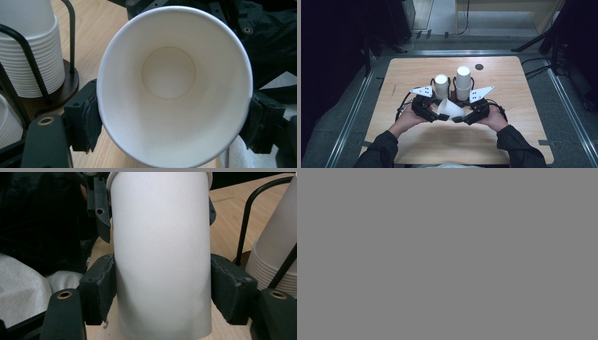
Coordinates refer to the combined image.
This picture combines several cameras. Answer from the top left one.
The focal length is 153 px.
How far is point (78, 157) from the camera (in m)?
0.192
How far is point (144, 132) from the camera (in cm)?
9.2
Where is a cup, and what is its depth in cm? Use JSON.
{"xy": [175, 115], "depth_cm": 11.4}
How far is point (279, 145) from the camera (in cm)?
6.6
